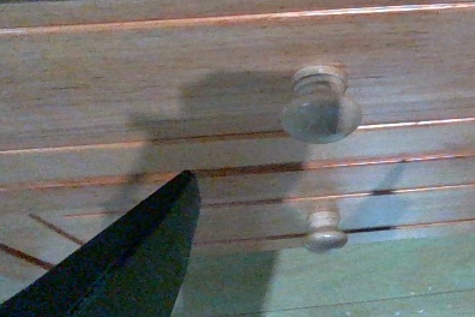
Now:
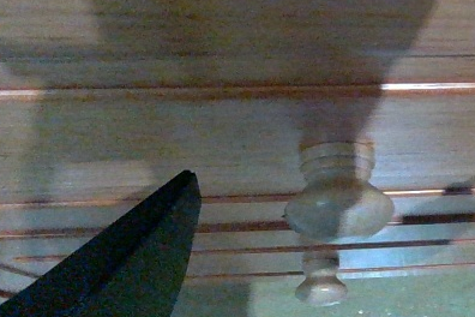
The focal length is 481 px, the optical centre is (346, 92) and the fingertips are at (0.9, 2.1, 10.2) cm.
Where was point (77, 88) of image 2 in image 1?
[131, 21]
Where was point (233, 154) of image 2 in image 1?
[243, 82]
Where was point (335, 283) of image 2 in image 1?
[335, 231]
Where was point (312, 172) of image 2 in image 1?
[299, 88]
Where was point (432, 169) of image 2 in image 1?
[396, 95]
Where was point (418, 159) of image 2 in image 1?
[382, 83]
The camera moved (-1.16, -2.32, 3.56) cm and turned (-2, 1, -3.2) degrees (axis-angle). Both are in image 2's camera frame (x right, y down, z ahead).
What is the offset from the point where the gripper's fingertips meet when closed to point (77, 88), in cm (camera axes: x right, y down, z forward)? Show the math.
Same point in image 1: (131, 21)
Lens distortion: small
With the camera's turn undone = (131, 21) rotated by (2, -1, 3.2) degrees = (124, -9)
Parallax in y = -9 - 88 = -97 px
Pixels from centre = -9 - 92 = -101 px
Depth = (focal length * move down - pixels from centre * move ahead) / parallax = (481 * (-2.32) - (-101) * 3.56) / (-97) = (-1115.92 - (-359.56)) / (-97) = -756.36 / (-97) = 7.8 cm
Right of the camera = (x - centre x) * depth / focal length = (77 - 346) * 7.8 / 481 = -4.4 cm
Down from the camera = (y - centre y) * depth / focal length = (88 - 92) * 7.8 / 481 = -0.1 cm
From the fingertips = (right, down, depth) - fingertips = (-4.4, -0.1, 7.8) - (0.9, 2.1, 10.2) = (-5.3, -2.2, -2.4) cm
If I closed now, would that point be between the fingertips? no
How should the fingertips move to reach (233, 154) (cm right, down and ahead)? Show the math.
Same point in image 1: (243, 82)
Lens distortion: small
With the camera's turn undone = (243, 82) rotated by (2, -1, 3.2) degrees = (235, 59)
Parallax in y = 59 - 154 = -95 px
Pixels from centre = 59 - 92 = -33 px
Depth = (focal length * move down - pixels from centre * move ahead) / parallax = (481 * (-2.32) - (-33) * 3.56) / (-95) = (-1115.92 - (-117.48)) / (-95) = -998.44 / (-95) = 10.5 cm
Right of the camera = (x - centre x) * depth / focal length = (233 - 346) * 10.5 / 481 = -2.5 cm
Down from the camera = (y - centre y) * depth / focal length = (154 - 92) * 10.5 / 481 = 1.4 cm
From the fingertips = (right, down, depth) - fingertips = (-2.5, 1.4, 10.5) - (0.9, 2.1, 10.2) = (-3.4, -0.7, 0.3) cm
If I closed now, would that point be between the fingertips? maybe
